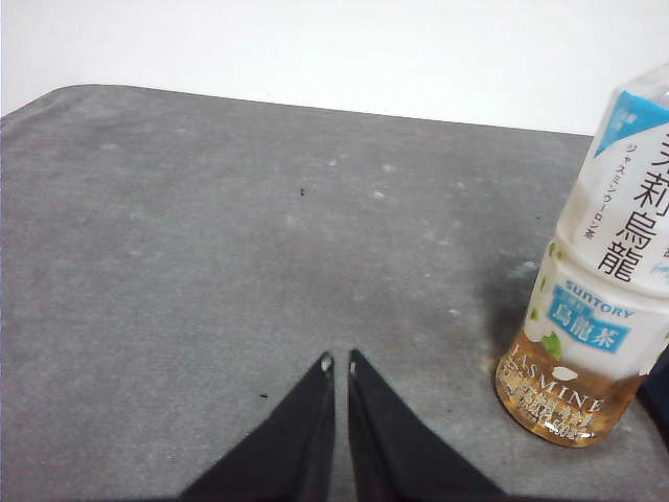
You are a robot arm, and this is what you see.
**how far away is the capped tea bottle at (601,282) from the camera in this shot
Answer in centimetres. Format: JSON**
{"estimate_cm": 20.3}

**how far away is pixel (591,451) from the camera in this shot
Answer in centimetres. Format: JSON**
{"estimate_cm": 25.0}

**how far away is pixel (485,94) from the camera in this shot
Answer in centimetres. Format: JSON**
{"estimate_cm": 68.3}

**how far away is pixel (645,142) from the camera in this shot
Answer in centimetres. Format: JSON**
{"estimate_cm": 17.5}

